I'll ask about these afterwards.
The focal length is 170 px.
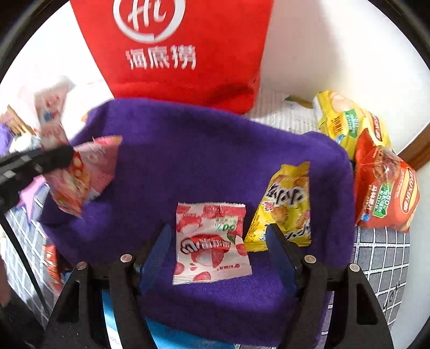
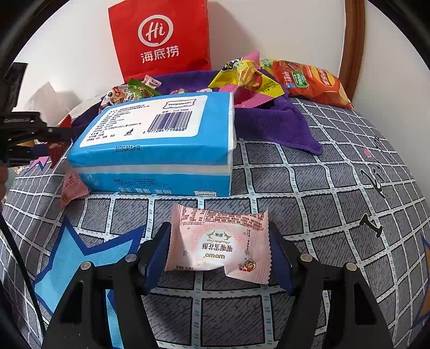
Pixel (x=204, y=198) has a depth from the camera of 13 cm.
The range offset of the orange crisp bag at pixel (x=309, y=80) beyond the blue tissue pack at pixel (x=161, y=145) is 15 cm.
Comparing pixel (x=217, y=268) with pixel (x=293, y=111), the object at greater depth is pixel (x=293, y=111).
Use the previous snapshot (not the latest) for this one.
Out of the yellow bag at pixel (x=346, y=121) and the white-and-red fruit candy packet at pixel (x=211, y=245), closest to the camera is the white-and-red fruit candy packet.
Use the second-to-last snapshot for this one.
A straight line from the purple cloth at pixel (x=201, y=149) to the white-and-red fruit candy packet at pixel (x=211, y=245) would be 10 cm long.
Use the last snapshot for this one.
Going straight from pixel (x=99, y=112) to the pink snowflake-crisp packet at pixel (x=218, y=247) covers 31 cm.
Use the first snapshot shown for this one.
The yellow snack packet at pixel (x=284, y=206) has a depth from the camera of 12 cm.
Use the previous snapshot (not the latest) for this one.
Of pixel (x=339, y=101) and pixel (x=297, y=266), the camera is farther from pixel (x=339, y=101).
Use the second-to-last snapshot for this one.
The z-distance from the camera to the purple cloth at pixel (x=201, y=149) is 18 cm.
